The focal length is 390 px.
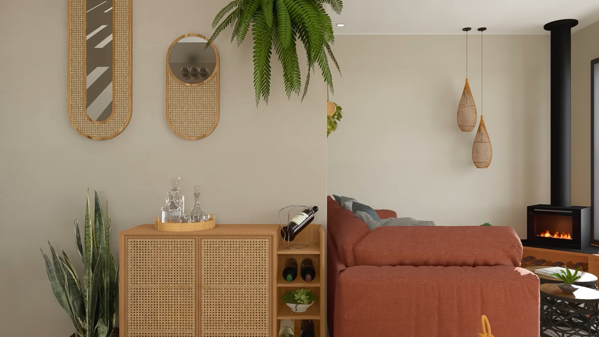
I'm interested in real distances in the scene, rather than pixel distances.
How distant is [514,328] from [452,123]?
3.33 m

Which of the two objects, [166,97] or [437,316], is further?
[166,97]

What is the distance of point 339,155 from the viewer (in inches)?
186

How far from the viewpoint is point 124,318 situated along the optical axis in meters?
2.10

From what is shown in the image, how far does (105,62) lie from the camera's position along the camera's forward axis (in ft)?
8.04

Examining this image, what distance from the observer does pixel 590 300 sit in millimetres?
2342

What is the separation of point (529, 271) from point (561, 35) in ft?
12.0

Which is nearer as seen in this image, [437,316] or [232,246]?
[437,316]

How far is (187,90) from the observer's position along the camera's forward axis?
2434 millimetres

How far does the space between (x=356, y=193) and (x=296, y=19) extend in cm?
292

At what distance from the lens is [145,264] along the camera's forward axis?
210 cm

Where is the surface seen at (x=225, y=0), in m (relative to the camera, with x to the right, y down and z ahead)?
(-0.46, -1.05, 2.46)

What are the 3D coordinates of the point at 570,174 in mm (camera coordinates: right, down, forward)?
(3064, 65, 4441)

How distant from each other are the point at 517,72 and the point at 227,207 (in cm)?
406

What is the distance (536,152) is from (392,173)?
1.75 m

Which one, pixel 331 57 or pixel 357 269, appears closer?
pixel 357 269

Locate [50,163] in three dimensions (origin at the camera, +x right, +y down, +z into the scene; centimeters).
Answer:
(-157, -3, 247)

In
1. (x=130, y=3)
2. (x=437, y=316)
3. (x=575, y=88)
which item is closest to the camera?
(x=437, y=316)

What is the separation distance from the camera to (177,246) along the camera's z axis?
2098 mm

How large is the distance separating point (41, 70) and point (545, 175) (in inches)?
204

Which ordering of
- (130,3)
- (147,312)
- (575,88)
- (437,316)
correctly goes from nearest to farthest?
(437,316), (147,312), (130,3), (575,88)

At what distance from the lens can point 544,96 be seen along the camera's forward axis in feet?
15.5

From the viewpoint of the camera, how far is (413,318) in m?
1.78
